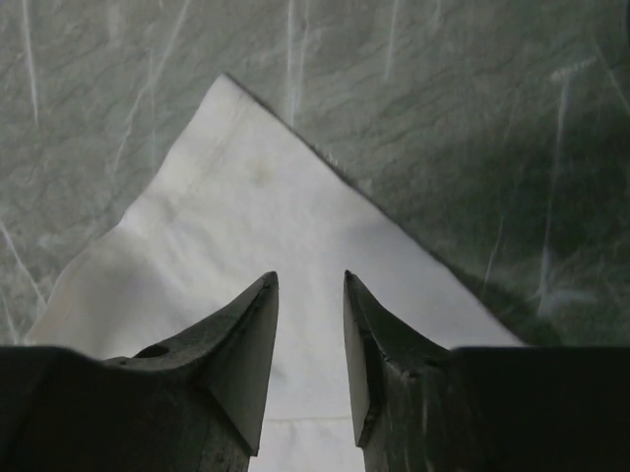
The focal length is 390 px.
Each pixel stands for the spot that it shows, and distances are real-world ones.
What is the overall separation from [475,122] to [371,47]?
0.176ft

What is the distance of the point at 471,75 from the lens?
0.509 feet

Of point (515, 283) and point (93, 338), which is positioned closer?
point (515, 283)

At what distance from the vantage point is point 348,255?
18.6 cm

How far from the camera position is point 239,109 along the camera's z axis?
18.1 centimetres

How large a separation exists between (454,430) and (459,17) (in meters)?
0.160

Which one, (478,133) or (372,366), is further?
(478,133)

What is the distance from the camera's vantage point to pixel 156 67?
0.613 ft

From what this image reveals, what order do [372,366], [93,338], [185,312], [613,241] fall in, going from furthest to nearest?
[185,312] → [93,338] → [613,241] → [372,366]

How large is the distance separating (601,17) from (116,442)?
190 mm

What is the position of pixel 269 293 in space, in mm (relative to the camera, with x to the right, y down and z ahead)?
(-19, 21, 137)

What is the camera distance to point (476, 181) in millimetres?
165

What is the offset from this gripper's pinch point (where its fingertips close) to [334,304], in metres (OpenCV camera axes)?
(0.011, 0.017, 0.045)

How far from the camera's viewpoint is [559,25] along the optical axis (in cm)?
14.4

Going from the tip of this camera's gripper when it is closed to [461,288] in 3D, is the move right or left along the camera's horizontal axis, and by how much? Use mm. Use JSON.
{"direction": "right", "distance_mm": 69}

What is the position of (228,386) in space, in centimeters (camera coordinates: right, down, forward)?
(-2.0, 3.3, 8.3)

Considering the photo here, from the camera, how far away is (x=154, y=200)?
8.01 inches

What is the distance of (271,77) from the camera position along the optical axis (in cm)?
17.5

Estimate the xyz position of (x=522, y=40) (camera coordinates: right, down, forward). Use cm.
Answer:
(7.7, -7.5, 14.8)

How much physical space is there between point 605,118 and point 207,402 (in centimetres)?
16.9

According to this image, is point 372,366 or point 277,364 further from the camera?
point 277,364

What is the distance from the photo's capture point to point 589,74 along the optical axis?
0.478 ft

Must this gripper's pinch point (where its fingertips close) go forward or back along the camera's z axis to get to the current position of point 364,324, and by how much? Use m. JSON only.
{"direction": "back", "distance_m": 0.054}

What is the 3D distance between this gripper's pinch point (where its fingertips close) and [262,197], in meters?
0.059

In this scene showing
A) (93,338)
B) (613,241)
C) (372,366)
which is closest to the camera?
(372,366)

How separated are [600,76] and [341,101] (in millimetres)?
100

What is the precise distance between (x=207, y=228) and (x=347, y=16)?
12.0 cm
